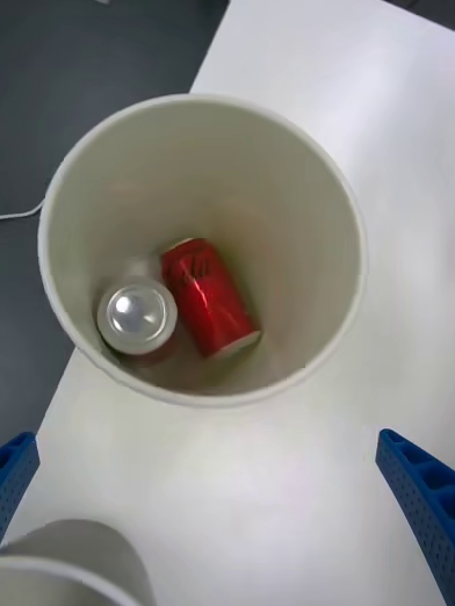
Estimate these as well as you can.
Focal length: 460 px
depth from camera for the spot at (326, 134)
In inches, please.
24.5 in.
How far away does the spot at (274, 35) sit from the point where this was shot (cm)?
65.3 cm.
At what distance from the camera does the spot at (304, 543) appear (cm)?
47.1 cm.
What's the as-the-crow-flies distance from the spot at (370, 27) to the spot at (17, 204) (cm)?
102.7 cm.
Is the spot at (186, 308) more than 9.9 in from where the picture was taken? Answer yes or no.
Yes.
